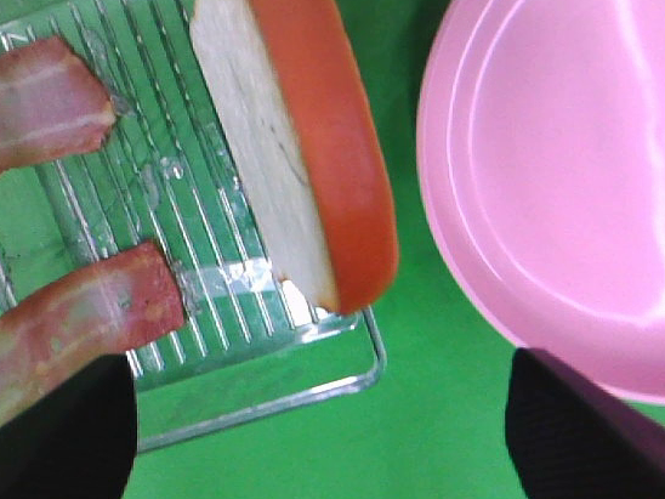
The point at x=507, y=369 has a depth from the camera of 0.277 metres.
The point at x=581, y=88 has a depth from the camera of 0.247 metres.
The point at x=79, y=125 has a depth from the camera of 0.259 metres.
